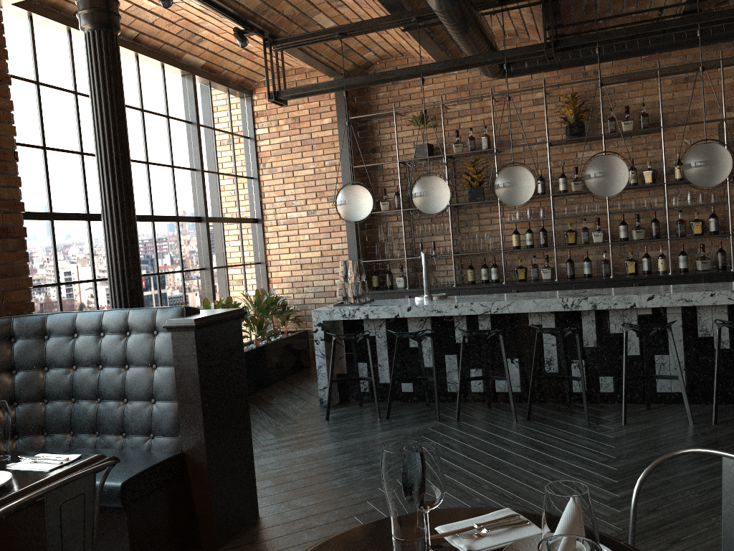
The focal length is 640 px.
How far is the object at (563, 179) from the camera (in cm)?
699.5
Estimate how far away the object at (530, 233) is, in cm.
718.0
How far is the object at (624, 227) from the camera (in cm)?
682.0
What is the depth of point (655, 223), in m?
6.67
